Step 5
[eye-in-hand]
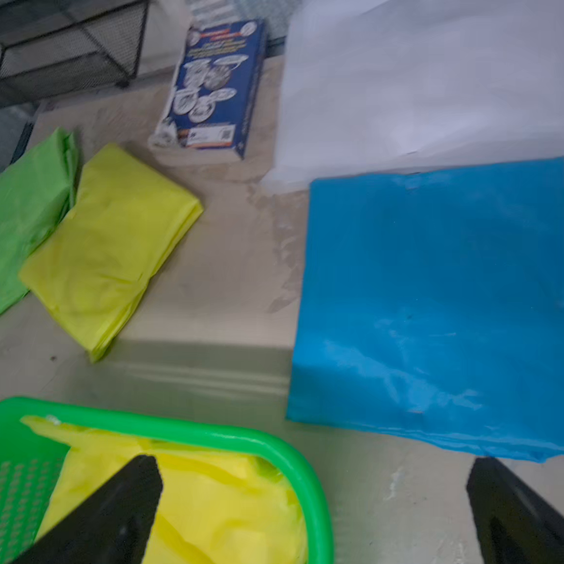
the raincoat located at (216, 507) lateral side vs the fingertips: left
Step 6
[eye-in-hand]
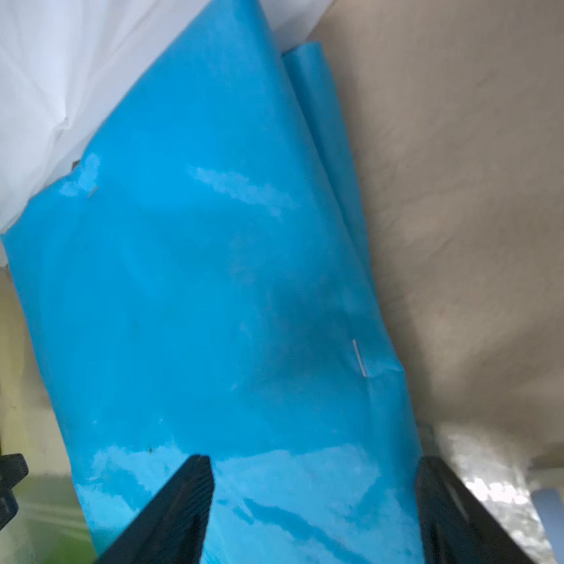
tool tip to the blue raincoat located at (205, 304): 6.9 centimetres
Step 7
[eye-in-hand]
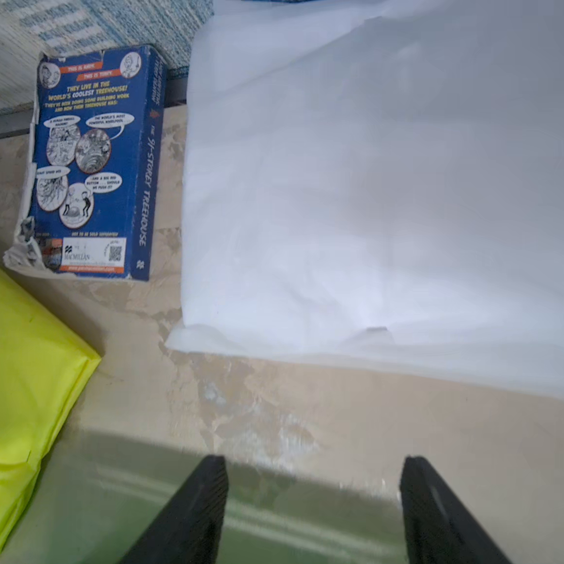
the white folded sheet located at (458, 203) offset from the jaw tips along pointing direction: 12.1 centimetres
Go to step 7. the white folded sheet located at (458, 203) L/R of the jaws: right
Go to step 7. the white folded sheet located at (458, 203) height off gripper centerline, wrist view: 4.7 centimetres up
